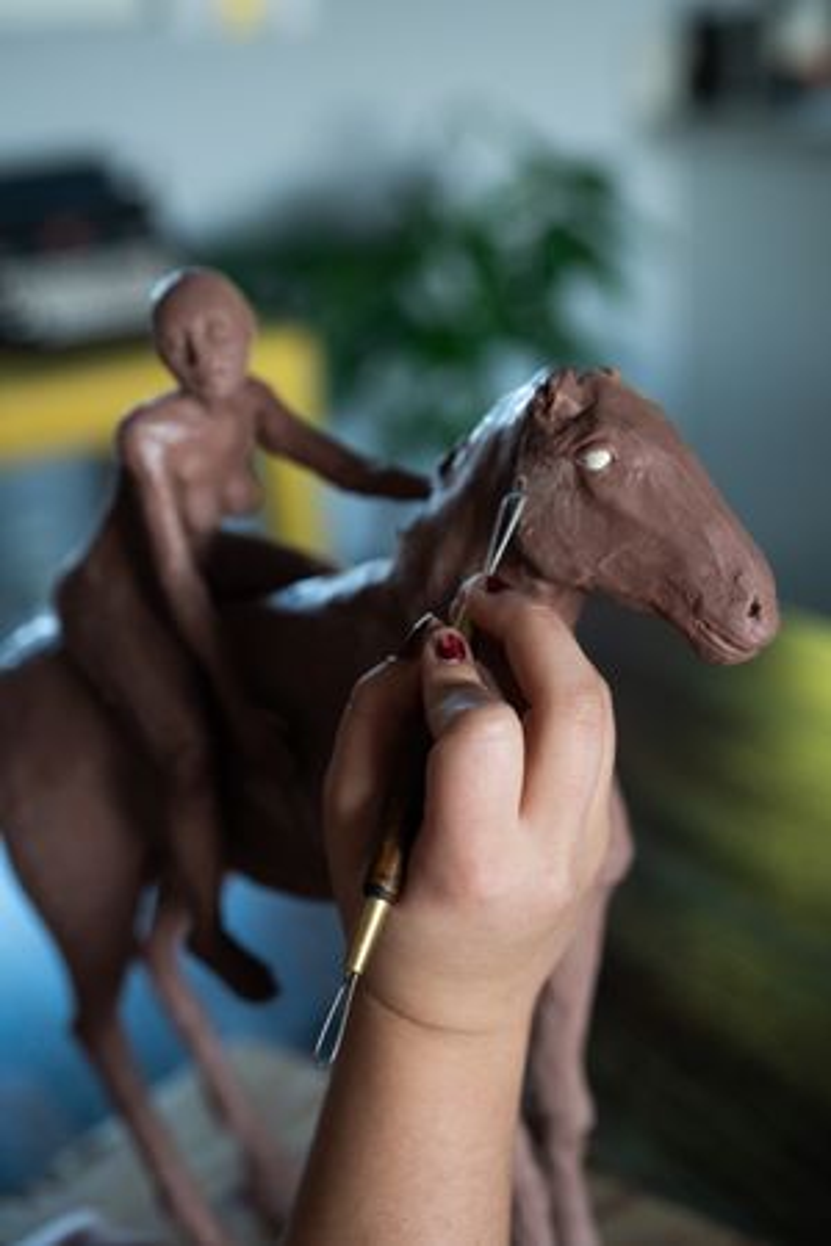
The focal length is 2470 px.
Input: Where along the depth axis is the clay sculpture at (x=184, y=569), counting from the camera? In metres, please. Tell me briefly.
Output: Measured from the camera, the clay sculpture at (x=184, y=569) is 0.916 metres away.
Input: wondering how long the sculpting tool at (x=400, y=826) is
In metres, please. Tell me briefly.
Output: The maximum extent of the sculpting tool at (x=400, y=826) is roughly 0.185 metres.
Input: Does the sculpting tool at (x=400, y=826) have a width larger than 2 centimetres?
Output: no
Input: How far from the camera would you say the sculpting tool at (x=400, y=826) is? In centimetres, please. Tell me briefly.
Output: The estimated depth of the sculpting tool at (x=400, y=826) from the camera is 75.3 centimetres.
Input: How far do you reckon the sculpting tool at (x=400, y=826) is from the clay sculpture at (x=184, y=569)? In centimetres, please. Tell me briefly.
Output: Going straight from the sculpting tool at (x=400, y=826) to the clay sculpture at (x=184, y=569) covers 20.0 centimetres.
